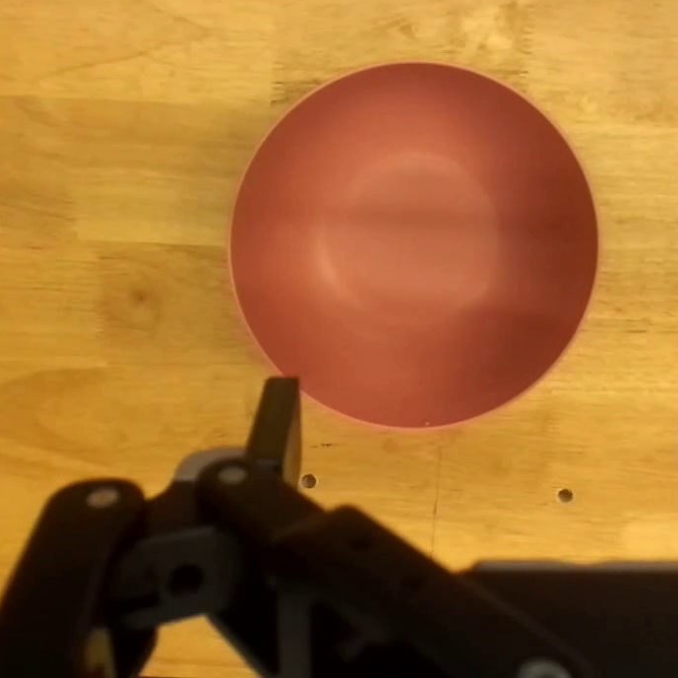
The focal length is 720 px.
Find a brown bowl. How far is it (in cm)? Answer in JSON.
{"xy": [414, 245], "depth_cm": 40.3}
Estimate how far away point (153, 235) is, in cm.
41.1
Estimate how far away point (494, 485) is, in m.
0.45
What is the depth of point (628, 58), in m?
0.38
